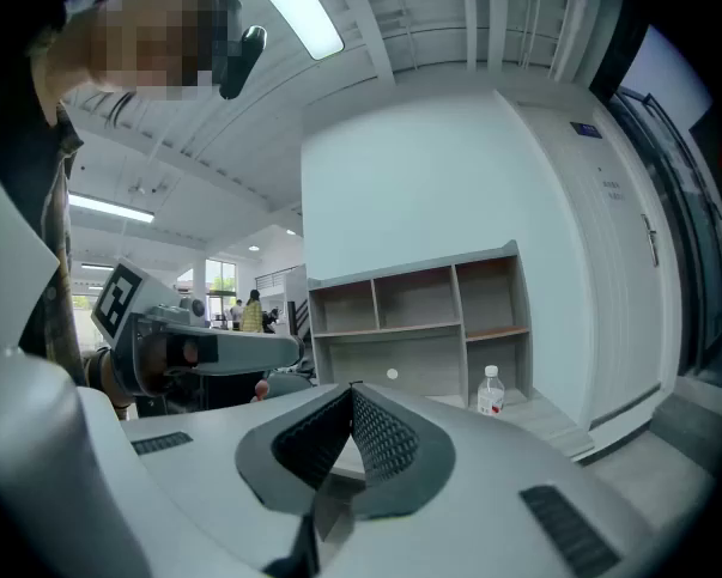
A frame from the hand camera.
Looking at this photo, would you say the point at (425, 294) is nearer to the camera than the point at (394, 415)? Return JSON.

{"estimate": false}

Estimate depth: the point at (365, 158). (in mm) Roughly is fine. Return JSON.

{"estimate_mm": 915}

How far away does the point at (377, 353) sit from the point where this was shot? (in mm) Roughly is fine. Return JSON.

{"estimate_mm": 825}

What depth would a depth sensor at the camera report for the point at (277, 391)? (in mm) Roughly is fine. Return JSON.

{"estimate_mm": 965}

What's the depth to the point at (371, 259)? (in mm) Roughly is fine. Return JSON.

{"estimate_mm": 859}

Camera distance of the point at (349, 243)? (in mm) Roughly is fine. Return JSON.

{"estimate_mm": 905}

